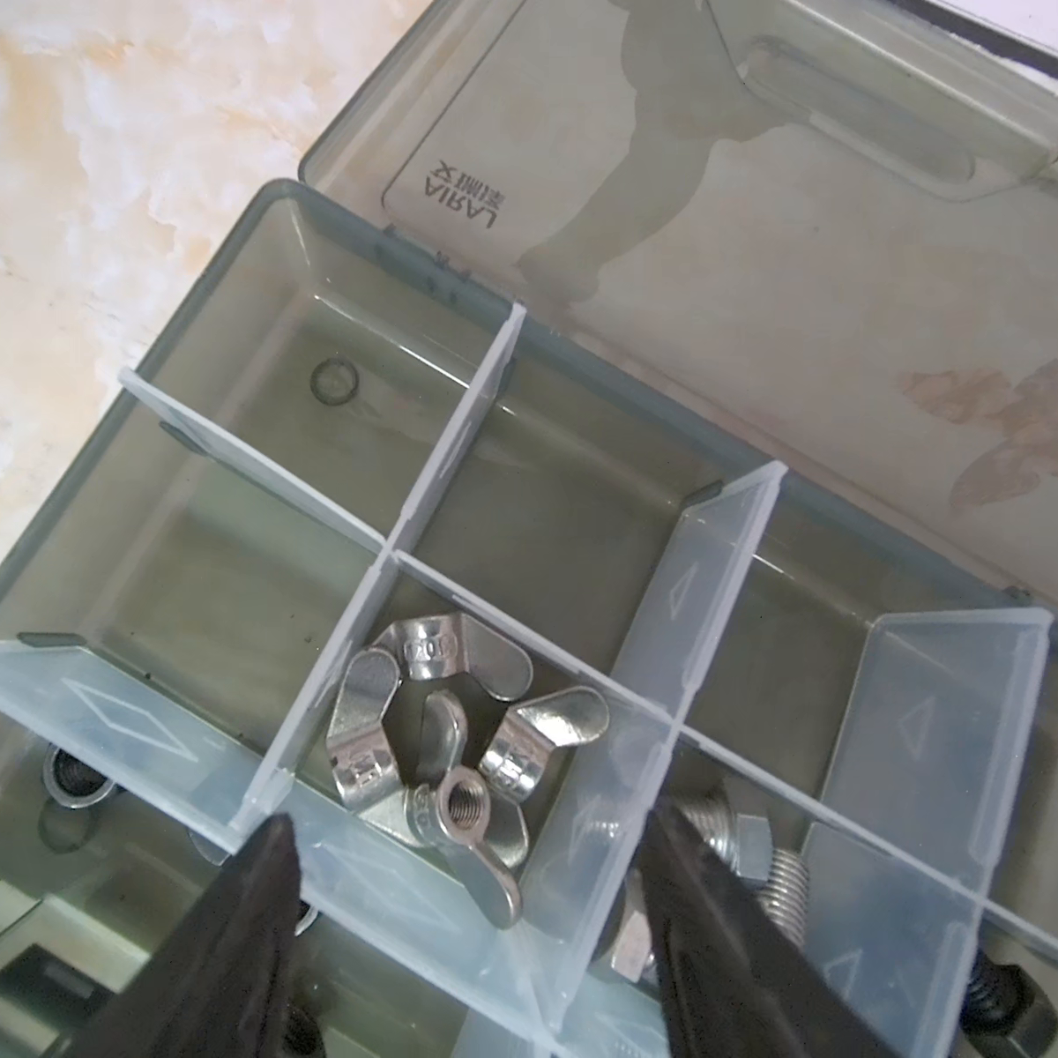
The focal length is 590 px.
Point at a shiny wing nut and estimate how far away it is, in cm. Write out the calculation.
Location: (443, 644)
Edges: (383, 632), (533, 669)
Size in the image = √((533 - 383)² + (669 - 632)²) = 154 px
True size ≈ 4.7 cm
Depth = focal length · true size / size in the image = 590 · 4.7 / 154 = 18.0 cm
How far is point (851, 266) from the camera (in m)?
0.217
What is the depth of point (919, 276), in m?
0.219
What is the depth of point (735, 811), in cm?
16.2
